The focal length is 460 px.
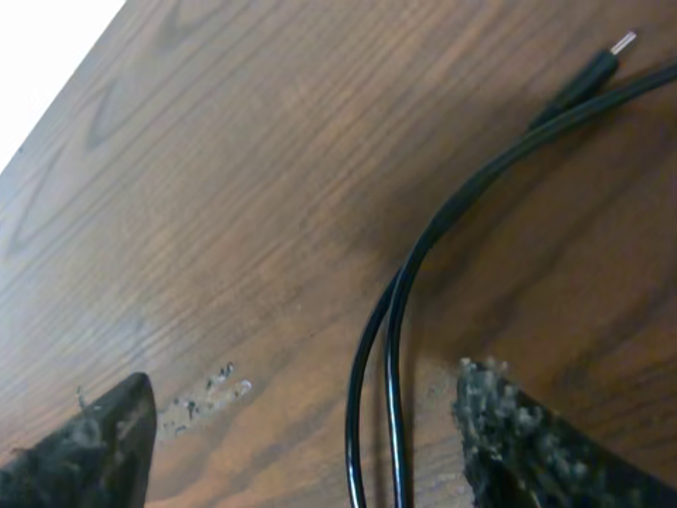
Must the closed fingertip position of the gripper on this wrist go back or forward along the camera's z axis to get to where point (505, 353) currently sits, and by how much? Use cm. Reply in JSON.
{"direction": "forward", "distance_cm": 4.1}

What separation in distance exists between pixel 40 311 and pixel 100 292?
84mm

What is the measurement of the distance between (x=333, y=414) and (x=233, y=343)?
0.190 ft

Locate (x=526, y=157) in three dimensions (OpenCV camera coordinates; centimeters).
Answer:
(5.6, -2.9, 14.3)

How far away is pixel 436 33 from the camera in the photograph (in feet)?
0.559

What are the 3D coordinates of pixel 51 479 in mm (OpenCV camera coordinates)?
(-38, 30, 57)

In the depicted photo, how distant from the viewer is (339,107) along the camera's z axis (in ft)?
0.620

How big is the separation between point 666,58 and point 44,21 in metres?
0.384

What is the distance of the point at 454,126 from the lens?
0.159 metres

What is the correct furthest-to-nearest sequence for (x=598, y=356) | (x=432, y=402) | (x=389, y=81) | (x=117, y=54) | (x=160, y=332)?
(x=117, y=54) → (x=160, y=332) → (x=389, y=81) → (x=432, y=402) → (x=598, y=356)

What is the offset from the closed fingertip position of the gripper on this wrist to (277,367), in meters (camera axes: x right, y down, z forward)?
(-0.015, 0.010, 0.085)

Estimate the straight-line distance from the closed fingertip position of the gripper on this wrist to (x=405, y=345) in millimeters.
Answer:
66

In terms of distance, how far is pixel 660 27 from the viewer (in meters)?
0.131

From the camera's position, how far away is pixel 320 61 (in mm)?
201

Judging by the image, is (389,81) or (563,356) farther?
(389,81)

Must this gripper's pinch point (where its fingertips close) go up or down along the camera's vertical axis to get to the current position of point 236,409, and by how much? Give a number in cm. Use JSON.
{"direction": "down", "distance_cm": 3.0}

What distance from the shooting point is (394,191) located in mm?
167

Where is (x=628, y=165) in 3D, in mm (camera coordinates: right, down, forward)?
(76, -23, 128)

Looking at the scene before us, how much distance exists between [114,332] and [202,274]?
78 millimetres

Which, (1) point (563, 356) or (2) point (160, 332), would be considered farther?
(2) point (160, 332)

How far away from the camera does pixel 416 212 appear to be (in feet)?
0.524

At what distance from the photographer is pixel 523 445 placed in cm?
7.0

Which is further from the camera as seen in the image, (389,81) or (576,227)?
(389,81)

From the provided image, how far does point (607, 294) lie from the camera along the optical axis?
4.91 inches

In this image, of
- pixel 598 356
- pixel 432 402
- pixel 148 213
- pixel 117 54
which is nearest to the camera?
pixel 598 356

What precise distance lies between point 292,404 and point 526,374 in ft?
0.275
